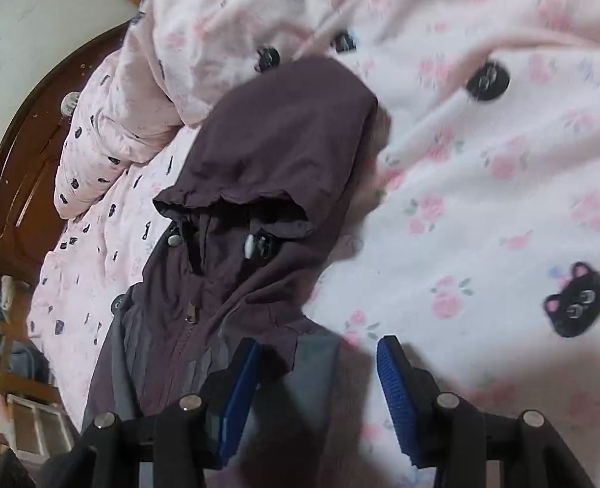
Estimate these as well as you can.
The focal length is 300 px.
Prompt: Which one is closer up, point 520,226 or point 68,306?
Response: Of point 520,226 and point 68,306, the lower depth value goes to point 520,226.

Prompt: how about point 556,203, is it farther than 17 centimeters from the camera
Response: no

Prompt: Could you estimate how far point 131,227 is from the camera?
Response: From the lens, point 131,227 is about 45.3 centimeters away.

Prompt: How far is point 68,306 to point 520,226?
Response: A straight line from point 68,306 to point 520,226 would be 72.1 centimeters long.

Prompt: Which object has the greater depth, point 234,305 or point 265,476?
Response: From the camera's viewpoint, the farther of point 234,305 and point 265,476 is point 234,305.

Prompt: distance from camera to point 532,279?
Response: Point 532,279 is at a depth of 10.2 centimeters.

